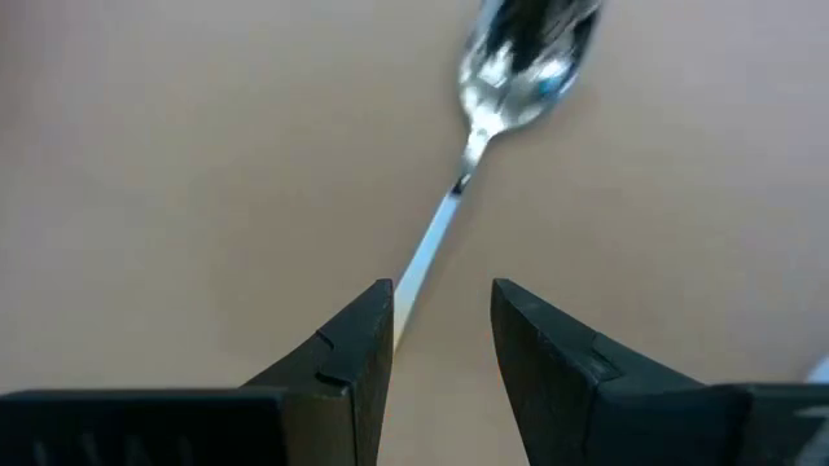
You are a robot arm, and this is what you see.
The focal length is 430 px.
Can you tell how far the spoon is from the camera? Report lengths in inches. A rough figure will do. Digits only. Answer: 6
Would the gripper have to move left or right to meet the spoon? Answer: right
Which direction, up or down in its own view, must the hand go to point right at the spoon? Answer: up
